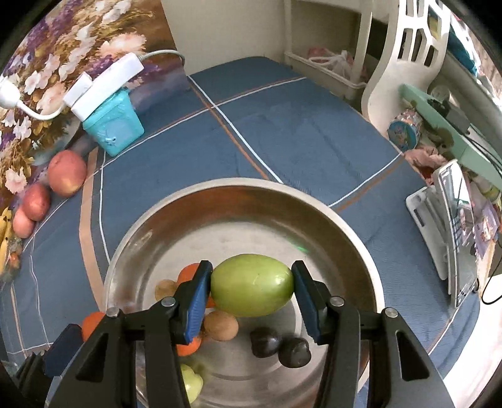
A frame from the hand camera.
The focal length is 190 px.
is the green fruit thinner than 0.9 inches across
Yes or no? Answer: no
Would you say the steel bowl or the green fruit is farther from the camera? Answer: the steel bowl
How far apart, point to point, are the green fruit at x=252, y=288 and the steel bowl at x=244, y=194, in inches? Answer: 3.4 inches
